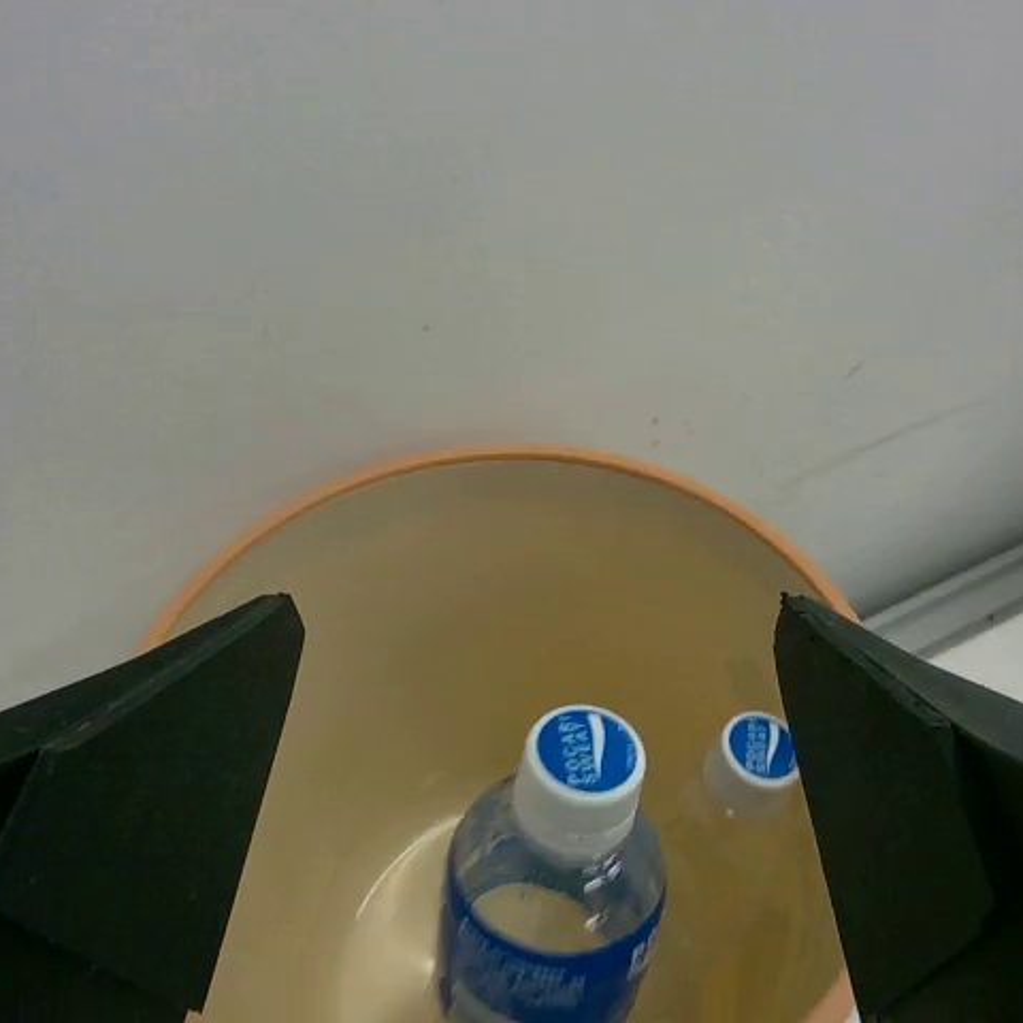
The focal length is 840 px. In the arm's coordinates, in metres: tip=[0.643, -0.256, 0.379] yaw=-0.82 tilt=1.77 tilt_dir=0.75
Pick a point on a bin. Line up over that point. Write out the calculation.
Bin: at (412, 555)
Going straight down, the gripper lands at: (536, 950)
Error right in the image ≈ -0.052 m
Error up in the image ≈ 0.145 m
Image right, in the arm's axes = (cos(yaw), sin(yaw)) = (cos(-0.82), sin(-0.82)) = (0.682, -0.731)
Image up, in the arm's axes = (-sin(yaw), cos(yaw)) = (0.731, 0.682)
Move = error right × image right + error up × image up = -0.052 × (0.682, -0.731) + 0.145 × (0.731, 0.682) = (0.071, 0.137) m
Goal = tip + move = (0.643, -0.256) + (0.071, 0.137) = (0.714, -0.119) m
Length of the move = √(0.071² + 0.137²) = 0.154 m
Lined up before moving (within 0.02 m)? 0.154 ≥ 0.02, so no
